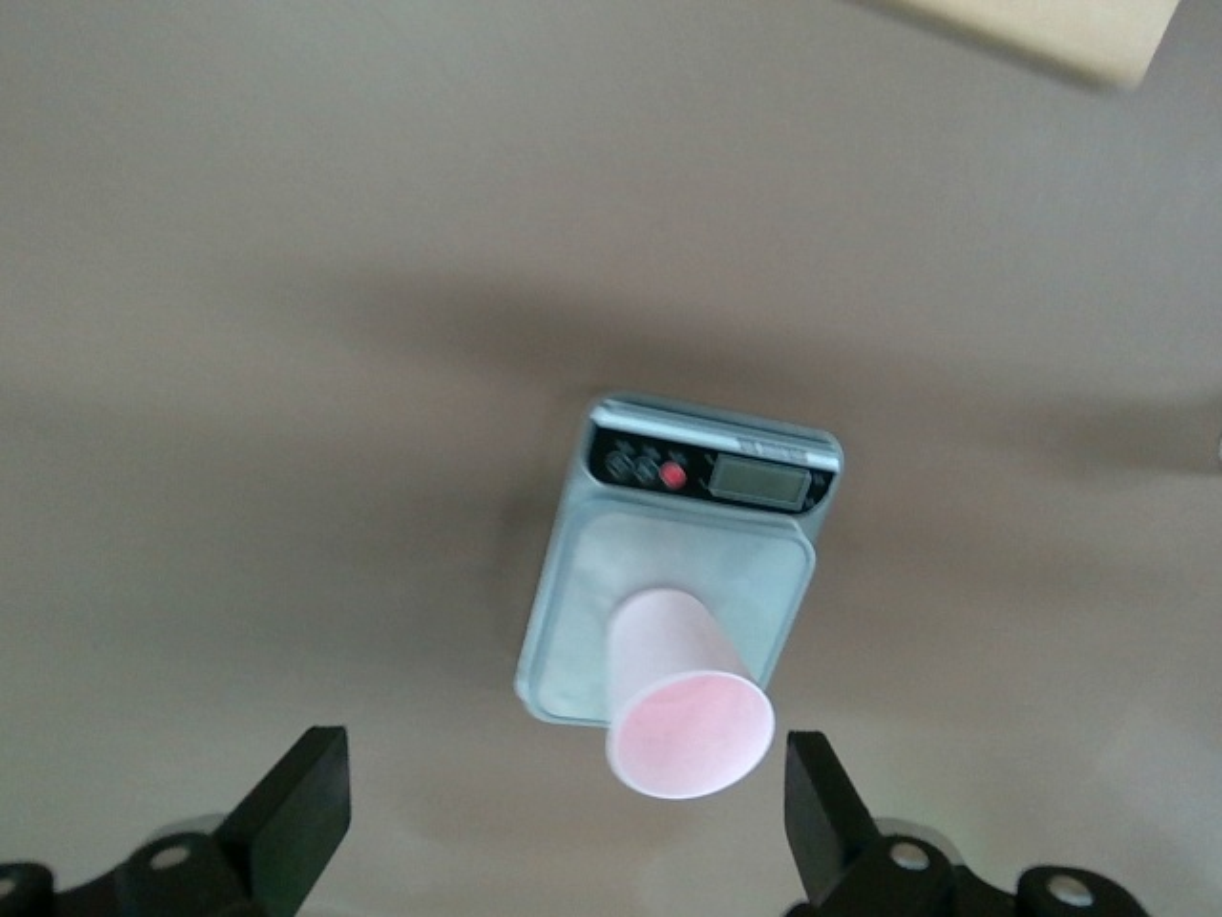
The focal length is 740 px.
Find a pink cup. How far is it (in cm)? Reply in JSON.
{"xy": [694, 725], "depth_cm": 33.3}
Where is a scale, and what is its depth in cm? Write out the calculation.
Pixel: (701, 501)
Edge pixels: (549, 541), (799, 605)
Span in the image = √((799 - 549)² + (605 - 541)²) = 258 px
Actual span ≈ 14.7 cm
Depth = focal length · actual span / span in the image = 740 · 14.7 / 258 = 42.2 cm
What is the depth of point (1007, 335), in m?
0.405
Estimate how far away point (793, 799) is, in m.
0.140
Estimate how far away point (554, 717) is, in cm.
43.5
